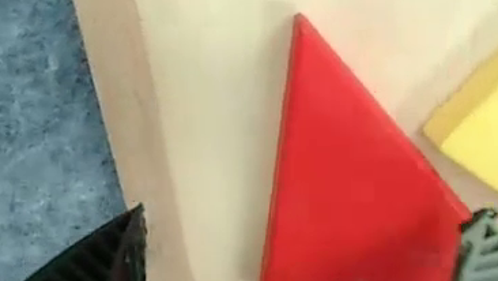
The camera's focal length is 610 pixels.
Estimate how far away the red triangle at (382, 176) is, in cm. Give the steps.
Physical size: about 3.5 cm
Endpoints: (276, 163), (447, 185)
Size in pixels = sqrt((447 - 276)^2 + (185 - 163)^2) = 172 px
Distance = focal length * physical size / size in pixels = 610 * 3.5 / 172 = 12.4 cm
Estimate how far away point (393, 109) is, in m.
0.125
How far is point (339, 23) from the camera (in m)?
0.118
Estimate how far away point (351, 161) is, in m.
0.123
